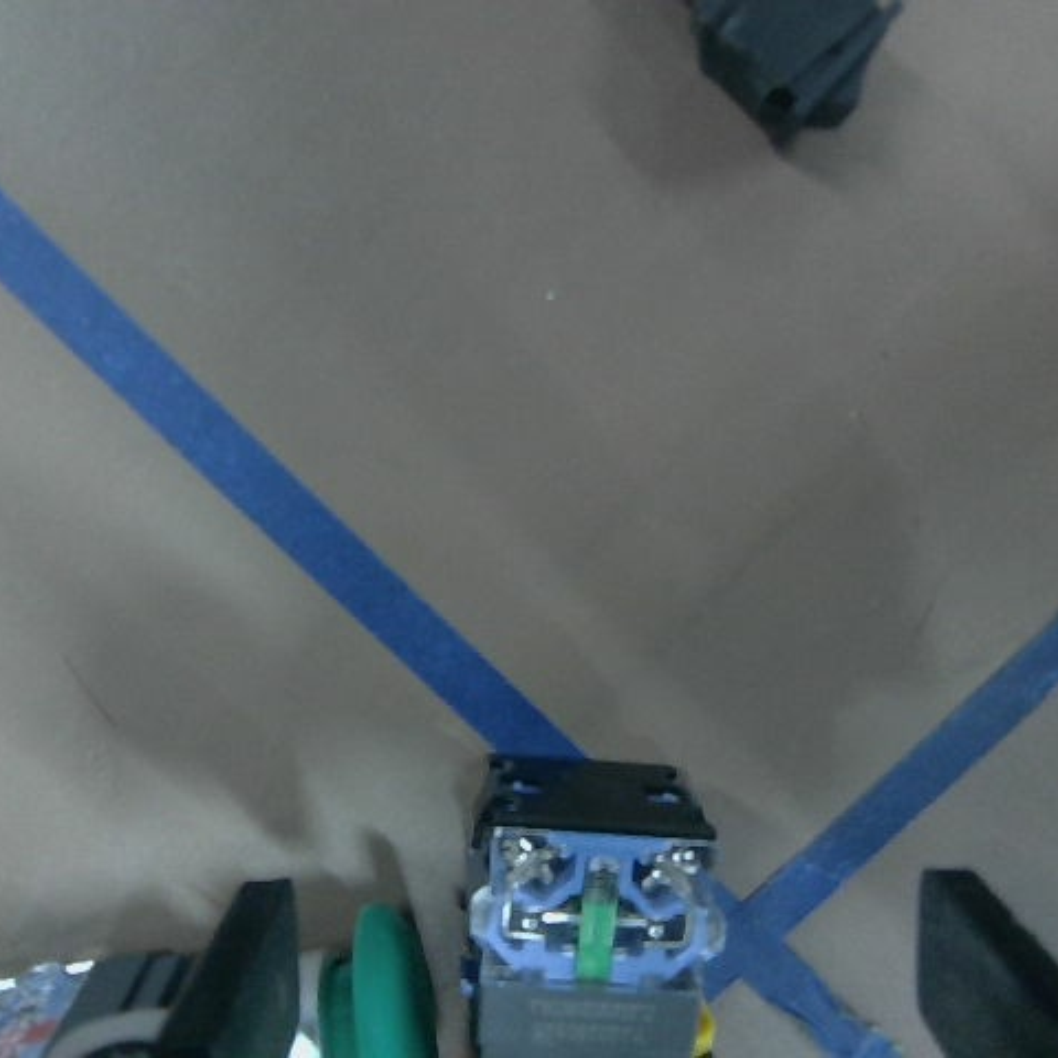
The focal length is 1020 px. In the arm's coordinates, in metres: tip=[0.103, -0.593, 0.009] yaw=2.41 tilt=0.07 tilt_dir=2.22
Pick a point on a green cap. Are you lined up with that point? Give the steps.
Green cap: at (386, 999)
Spot straight below the gripper: (599, 899)
Error right in the image ≈ -0.032 m
Error up in the image ≈ -0.010 m
Image right, in the arm's axes = (cos(yaw), sin(yaw)) = (cos(2.41), sin(2.41)) = (-0.744, 0.668)
Image up, in the arm's axes = (-sin(yaw), cos(yaw)) = (-0.668, -0.744)
Move = error right × image right + error up × image up = -0.032 × (-0.744, 0.668) + (-0.010) × (-0.668, -0.744) = (0.030, -0.014) m
Goal = tip + move = (0.103, -0.593) + (0.030, -0.014) = (0.133, -0.607) m
Length of the move = √(0.030² + (-0.014)²) = 0.033 m
Lined up (within 0.02 m)? 0.033 ≥ 0.02, so no
